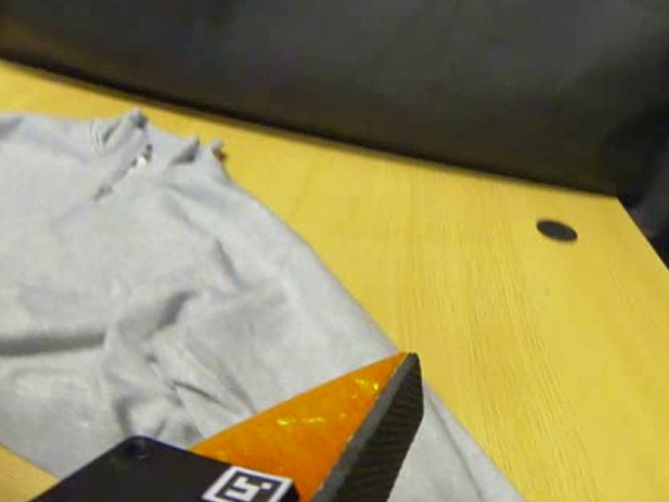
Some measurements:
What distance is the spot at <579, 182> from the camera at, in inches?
28.2 inches, roughly.
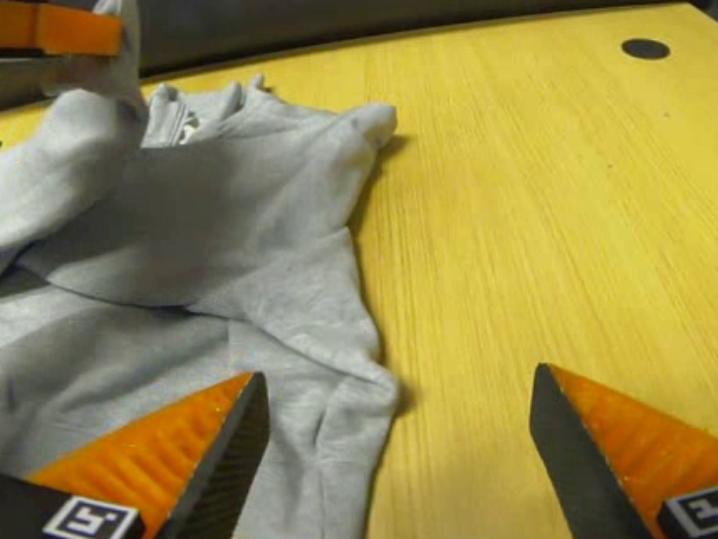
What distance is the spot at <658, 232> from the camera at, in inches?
13.0 inches, roughly.
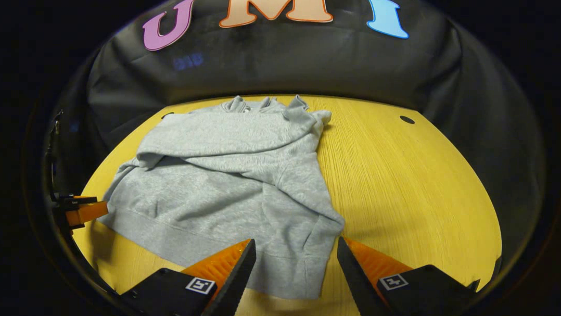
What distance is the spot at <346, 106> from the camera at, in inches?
19.4 inches, roughly.
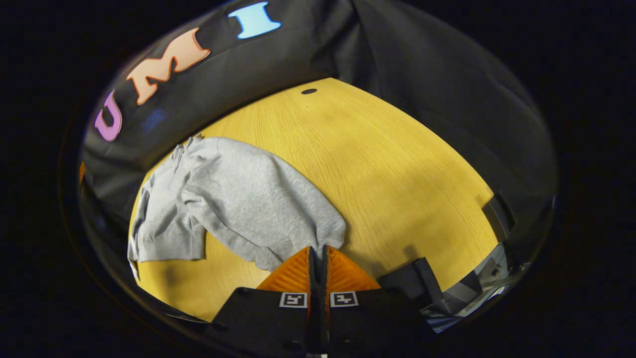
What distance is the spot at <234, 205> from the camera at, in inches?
9.0 inches, roughly.
